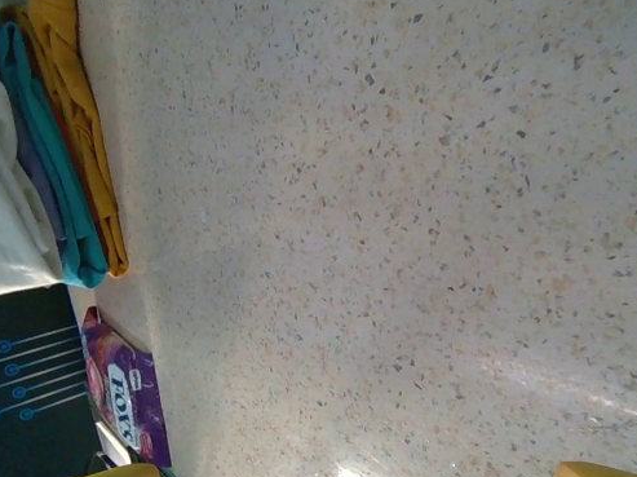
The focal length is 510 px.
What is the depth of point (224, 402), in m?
0.369
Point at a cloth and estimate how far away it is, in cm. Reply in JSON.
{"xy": [83, 257], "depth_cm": 42.9}
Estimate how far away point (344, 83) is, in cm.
19.1
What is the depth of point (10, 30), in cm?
37.5
